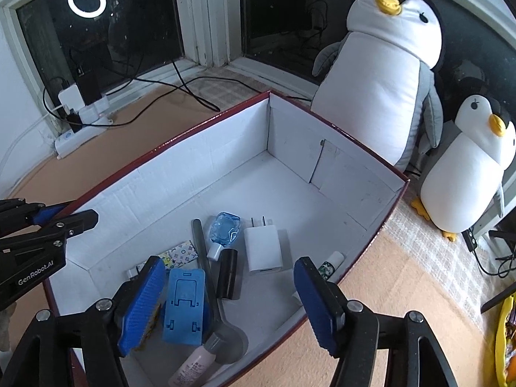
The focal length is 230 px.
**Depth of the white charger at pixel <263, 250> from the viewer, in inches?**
8.8 inches

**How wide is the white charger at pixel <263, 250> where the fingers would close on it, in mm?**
36 millimetres

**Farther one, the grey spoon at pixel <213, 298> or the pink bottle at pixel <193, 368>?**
the grey spoon

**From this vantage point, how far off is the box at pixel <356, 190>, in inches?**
9.2 inches

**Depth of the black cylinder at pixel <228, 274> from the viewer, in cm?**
22.1 centimetres

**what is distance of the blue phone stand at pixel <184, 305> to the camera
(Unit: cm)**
19.7 centimetres

